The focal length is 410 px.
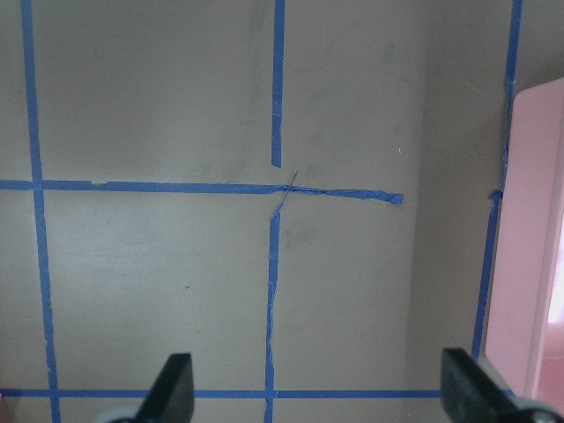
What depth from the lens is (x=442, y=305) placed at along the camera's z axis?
0.461 metres

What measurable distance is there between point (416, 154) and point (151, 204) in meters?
0.282

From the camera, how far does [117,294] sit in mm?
445

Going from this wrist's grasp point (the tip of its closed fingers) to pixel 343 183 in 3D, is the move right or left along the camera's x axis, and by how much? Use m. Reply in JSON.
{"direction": "right", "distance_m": 0.051}

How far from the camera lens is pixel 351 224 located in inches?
17.33

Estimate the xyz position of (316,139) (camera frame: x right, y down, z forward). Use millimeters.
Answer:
(34, -74, 422)

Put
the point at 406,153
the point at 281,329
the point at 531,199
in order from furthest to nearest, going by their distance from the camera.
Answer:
the point at 281,329, the point at 406,153, the point at 531,199

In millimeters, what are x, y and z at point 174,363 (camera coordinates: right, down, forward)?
(-36, 50, 136)

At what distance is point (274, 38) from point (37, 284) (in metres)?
0.359

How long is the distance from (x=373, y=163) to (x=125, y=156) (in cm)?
25.5

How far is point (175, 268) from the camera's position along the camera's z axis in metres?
0.442

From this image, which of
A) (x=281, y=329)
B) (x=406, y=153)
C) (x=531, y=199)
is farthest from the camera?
(x=281, y=329)

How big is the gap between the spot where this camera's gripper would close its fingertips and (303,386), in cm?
34.5

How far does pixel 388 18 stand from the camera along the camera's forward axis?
1.323 feet

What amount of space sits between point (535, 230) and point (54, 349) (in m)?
0.513

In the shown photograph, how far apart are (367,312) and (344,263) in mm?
63

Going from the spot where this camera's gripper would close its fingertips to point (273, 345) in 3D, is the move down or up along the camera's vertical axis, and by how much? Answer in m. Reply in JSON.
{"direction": "down", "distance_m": 0.094}

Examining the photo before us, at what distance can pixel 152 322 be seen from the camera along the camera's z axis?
0.453 metres

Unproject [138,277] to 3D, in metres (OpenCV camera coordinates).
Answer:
(-0.157, 0.071, 0.442)

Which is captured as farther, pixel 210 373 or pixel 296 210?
pixel 210 373

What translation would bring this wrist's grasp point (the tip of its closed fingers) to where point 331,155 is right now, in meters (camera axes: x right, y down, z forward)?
(0.038, -0.116, 0.266)

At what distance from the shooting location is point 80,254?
0.436 m

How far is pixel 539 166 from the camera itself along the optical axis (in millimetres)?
373

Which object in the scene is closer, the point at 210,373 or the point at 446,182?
the point at 446,182

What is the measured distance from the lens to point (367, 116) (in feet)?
1.378

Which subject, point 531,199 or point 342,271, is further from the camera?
point 342,271

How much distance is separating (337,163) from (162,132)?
0.594 feet
